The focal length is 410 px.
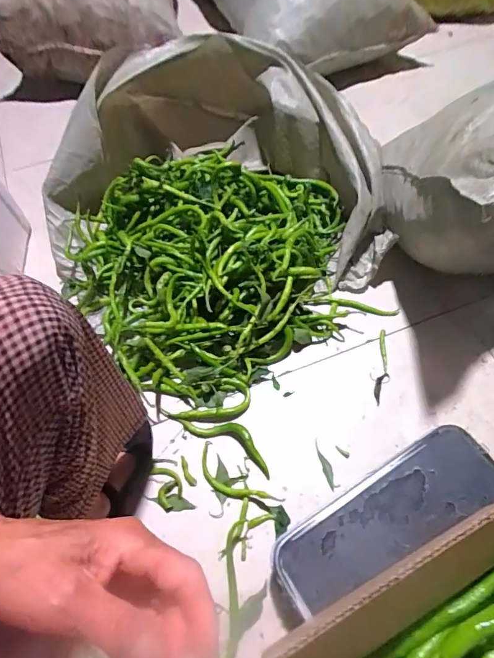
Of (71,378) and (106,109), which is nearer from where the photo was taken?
(71,378)

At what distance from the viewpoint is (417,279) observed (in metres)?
0.837

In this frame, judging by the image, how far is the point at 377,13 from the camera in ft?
3.621

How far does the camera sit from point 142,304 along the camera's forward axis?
82.9 centimetres

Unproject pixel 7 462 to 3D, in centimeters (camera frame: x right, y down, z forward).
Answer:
(-19.7, 11.0, 33.0)

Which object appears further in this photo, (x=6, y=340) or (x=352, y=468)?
(x=352, y=468)

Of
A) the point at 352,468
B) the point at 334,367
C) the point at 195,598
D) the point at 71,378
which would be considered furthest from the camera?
the point at 334,367

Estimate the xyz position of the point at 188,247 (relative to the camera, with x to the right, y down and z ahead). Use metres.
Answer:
(-0.111, -0.154, 0.778)

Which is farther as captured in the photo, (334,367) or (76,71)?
(76,71)

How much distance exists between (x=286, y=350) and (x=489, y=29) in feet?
4.284

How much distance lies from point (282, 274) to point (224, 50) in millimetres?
556

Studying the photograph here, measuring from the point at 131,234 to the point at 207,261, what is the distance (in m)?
0.189

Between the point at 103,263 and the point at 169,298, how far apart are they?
0.599ft

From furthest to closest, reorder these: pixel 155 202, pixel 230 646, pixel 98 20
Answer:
1. pixel 98 20
2. pixel 155 202
3. pixel 230 646

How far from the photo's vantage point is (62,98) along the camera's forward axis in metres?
1.294

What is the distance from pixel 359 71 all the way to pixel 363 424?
1.080 m

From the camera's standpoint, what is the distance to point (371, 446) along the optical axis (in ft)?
2.243

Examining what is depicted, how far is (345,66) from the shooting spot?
119.8 centimetres

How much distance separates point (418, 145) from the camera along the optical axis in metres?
0.775

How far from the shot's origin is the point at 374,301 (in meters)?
0.825

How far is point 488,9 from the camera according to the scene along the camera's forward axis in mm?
1311

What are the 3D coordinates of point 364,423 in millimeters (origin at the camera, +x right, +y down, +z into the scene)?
(205, 165, 705)

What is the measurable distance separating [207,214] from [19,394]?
59.5cm
